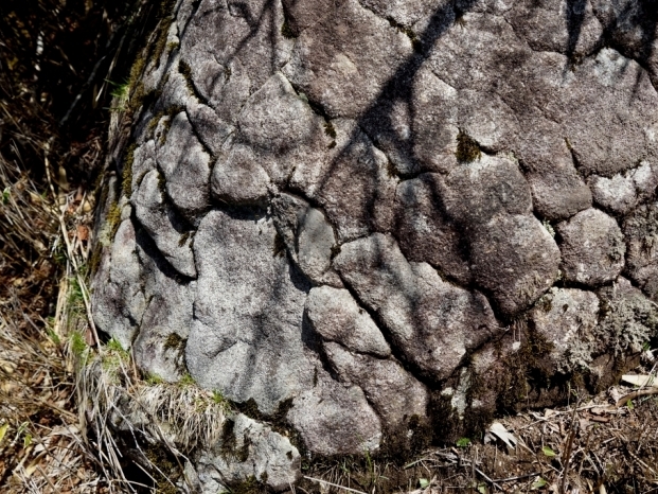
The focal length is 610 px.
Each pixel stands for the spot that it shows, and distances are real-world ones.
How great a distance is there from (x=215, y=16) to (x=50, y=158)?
1.32 meters

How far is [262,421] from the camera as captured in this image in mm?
1945

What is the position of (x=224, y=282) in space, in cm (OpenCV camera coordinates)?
(-34, 12, 200)

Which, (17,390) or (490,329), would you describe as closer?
(490,329)

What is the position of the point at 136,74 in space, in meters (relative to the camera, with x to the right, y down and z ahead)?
(-0.81, -0.72, 2.56)

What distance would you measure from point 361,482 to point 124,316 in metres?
1.02

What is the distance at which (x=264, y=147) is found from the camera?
1.90 m

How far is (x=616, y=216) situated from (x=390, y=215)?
704 millimetres

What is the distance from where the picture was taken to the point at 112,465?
211 cm

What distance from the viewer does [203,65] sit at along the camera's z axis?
2090 mm

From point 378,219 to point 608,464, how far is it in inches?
40.0

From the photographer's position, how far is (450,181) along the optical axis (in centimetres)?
180

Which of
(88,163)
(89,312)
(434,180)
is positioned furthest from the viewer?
(88,163)

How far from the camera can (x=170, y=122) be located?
7.08ft

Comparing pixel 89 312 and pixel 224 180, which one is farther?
pixel 89 312

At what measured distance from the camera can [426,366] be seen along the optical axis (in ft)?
6.08

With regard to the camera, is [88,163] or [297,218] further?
[88,163]

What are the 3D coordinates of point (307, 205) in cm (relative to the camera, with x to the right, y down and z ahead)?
(-6, -13, 186)

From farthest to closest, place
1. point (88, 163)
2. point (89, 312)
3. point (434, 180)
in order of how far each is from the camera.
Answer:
point (88, 163), point (89, 312), point (434, 180)

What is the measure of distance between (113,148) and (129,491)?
1350mm

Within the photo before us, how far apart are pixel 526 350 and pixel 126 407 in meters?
1.33

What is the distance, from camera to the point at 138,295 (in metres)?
2.20

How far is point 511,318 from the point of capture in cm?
186
